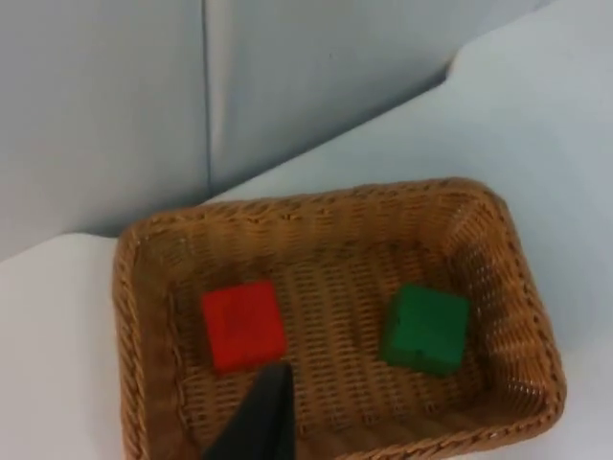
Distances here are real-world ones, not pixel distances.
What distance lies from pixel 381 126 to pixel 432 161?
0.057m

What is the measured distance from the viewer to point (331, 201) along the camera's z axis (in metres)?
0.430

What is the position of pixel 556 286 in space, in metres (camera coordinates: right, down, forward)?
(0.209, 0.038, 0.504)

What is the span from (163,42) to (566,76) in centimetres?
43.4

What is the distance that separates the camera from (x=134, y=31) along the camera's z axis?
32.1 cm

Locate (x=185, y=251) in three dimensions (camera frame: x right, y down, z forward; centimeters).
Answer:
(-9.1, 0.8, 42.8)

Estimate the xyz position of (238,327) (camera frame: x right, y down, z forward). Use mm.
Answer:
(-46, 56, 385)

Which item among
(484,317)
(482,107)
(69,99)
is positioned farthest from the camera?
(482,107)

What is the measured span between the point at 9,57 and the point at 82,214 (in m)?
0.175

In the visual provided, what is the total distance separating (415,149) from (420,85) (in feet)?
0.372

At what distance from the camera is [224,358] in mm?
376

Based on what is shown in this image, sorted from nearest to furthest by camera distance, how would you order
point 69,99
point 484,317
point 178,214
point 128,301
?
point 69,99 < point 128,301 < point 178,214 < point 484,317

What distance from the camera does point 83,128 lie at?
1.194ft

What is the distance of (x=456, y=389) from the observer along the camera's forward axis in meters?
0.444

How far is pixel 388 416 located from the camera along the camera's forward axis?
42.8 cm

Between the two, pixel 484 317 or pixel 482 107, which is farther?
pixel 482 107

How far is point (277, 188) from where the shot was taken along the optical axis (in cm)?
49.9

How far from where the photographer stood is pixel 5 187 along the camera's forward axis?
14.45 inches

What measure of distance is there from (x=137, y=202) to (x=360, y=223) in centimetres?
18.2

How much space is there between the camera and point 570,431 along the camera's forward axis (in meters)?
0.455

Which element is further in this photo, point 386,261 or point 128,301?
point 386,261

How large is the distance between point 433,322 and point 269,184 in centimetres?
18.4

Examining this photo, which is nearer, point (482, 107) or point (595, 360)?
point (595, 360)
